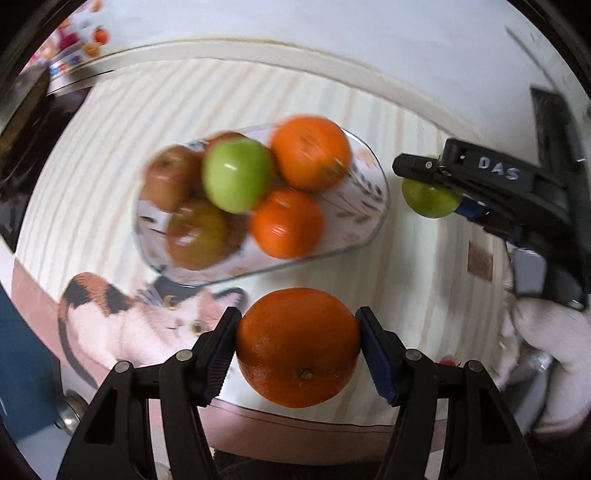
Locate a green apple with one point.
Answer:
[236, 177]

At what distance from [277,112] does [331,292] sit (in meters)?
0.26

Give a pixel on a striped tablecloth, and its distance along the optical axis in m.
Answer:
(417,280), 0.266 m

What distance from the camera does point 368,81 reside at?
11.44 inches

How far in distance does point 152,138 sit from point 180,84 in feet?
0.41

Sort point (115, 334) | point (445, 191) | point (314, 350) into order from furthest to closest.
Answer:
1. point (115, 334)
2. point (445, 191)
3. point (314, 350)

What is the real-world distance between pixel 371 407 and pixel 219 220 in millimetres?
280

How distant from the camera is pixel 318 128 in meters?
0.19

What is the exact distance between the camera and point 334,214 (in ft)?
0.83

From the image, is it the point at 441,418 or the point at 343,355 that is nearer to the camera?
the point at 343,355

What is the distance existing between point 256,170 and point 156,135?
0.696ft

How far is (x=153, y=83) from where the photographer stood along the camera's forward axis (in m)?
0.26

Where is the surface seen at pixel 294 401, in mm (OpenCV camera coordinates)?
(-1, 67, 86)

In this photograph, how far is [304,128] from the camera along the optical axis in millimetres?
186

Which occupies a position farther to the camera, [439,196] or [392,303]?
[392,303]

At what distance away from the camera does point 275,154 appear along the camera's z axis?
0.20m

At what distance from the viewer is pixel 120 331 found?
0.20 m

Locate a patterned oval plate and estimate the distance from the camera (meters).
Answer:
(369, 218), 0.268 meters

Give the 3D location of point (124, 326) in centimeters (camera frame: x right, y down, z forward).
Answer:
(-20.6, 9.0, 20.2)

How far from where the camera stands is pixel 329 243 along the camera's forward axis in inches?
10.10
